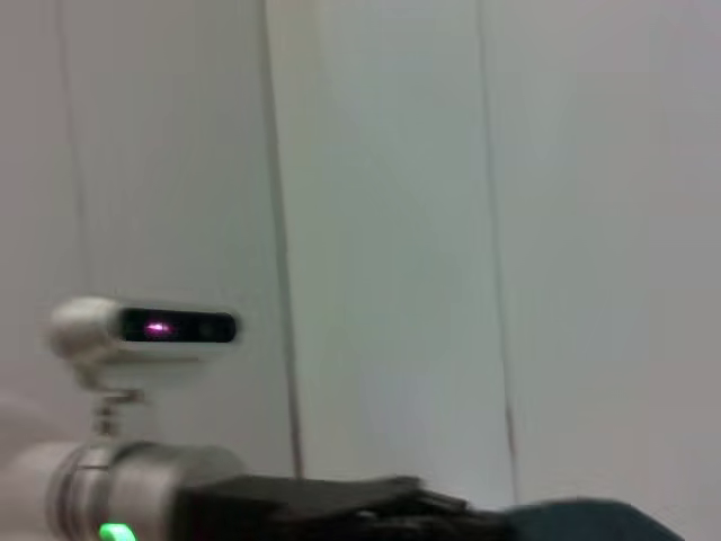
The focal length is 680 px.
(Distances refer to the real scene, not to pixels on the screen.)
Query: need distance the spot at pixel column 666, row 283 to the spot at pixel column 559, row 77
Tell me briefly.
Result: Somewhere around 16.1 cm.
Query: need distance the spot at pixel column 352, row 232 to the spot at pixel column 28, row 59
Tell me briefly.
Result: Somewhere around 53.3 cm.
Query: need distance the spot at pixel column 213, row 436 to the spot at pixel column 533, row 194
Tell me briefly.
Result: Somewhere around 74.2 cm.
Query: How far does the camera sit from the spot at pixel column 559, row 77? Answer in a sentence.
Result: Its depth is about 47.6 cm.
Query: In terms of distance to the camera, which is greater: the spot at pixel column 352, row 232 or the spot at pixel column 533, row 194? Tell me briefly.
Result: Looks like the spot at pixel column 352, row 232.
